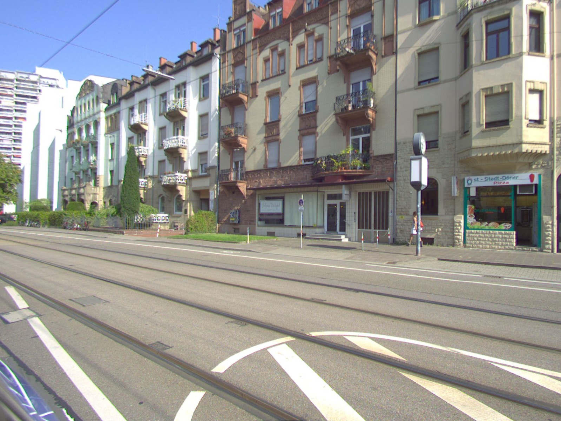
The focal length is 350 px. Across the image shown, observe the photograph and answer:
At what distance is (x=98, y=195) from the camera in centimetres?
4736

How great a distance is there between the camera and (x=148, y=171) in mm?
38811

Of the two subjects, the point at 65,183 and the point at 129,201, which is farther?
the point at 65,183

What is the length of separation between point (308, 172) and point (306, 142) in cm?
209

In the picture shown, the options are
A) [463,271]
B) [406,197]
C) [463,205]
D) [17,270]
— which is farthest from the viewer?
[406,197]

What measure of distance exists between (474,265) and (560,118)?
8067 mm

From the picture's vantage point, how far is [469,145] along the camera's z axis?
16263 mm

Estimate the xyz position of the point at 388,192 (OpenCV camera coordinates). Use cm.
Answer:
(633, -103, 2021)

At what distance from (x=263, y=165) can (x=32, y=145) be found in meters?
74.3

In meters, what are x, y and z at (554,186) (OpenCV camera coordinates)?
(11.90, -1.03, 14.67)

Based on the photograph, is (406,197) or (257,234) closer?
(406,197)

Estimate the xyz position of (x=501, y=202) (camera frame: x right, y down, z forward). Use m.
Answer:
(12.45, -0.41, 19.13)

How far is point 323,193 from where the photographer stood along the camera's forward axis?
939 inches

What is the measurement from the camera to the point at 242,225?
28470mm

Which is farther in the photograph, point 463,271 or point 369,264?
point 369,264

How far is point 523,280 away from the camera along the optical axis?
9546 mm

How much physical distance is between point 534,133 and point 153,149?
115ft

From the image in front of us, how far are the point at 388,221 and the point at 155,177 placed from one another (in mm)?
27166

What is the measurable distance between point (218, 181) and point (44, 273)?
22183 millimetres

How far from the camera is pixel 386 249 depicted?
17.5 metres

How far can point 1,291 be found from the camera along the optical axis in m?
6.89

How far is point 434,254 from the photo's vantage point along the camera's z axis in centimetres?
1485

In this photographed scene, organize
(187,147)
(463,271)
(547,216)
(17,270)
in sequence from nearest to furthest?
(17,270) < (463,271) < (547,216) < (187,147)
